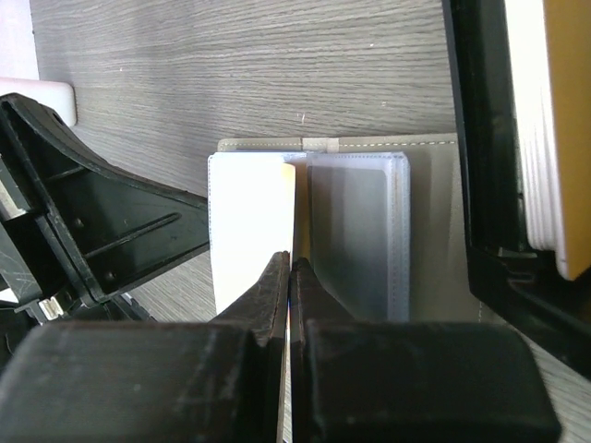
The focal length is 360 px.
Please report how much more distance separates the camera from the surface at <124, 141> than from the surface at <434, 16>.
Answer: 194 millimetres
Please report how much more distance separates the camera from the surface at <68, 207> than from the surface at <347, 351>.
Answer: 135 millimetres
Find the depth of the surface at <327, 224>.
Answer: 161 millimetres
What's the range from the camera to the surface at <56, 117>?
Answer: 185 millimetres
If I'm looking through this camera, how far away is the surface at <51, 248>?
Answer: 164 millimetres
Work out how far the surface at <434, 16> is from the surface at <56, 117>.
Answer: 183 millimetres
